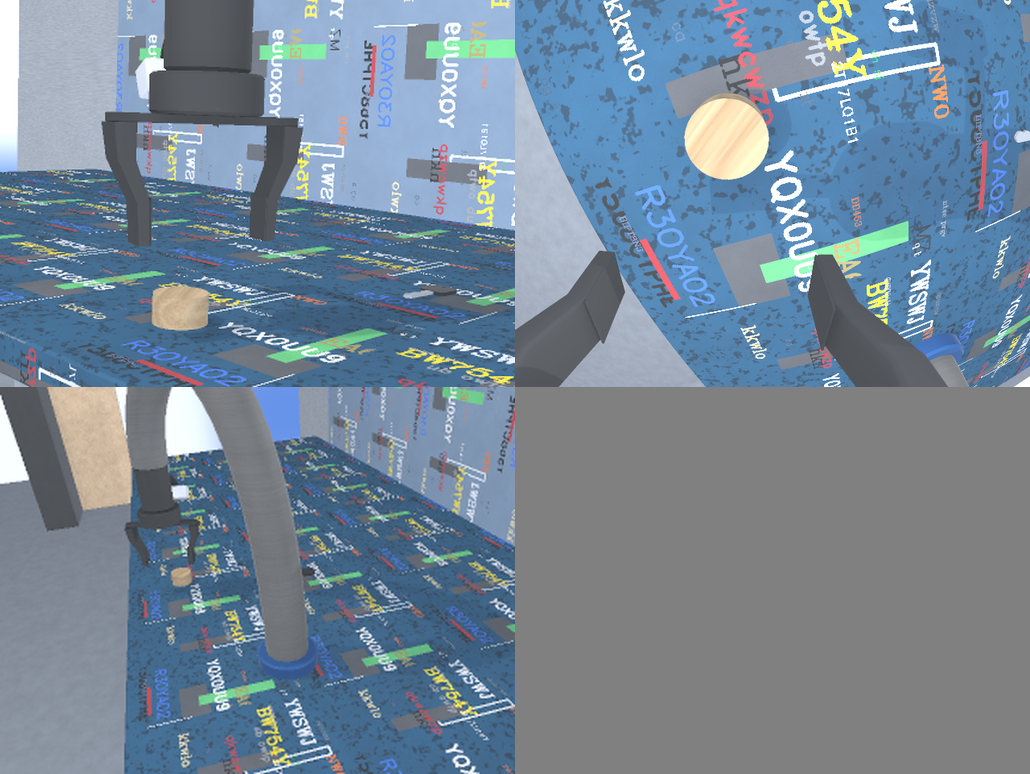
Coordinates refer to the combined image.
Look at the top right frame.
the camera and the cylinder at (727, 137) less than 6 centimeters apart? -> no
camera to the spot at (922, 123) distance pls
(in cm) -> 16.8 centimeters
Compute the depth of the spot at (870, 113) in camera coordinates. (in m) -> 0.163 meters
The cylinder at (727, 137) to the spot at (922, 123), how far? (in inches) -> 4.7 inches
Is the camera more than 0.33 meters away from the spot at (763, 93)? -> no
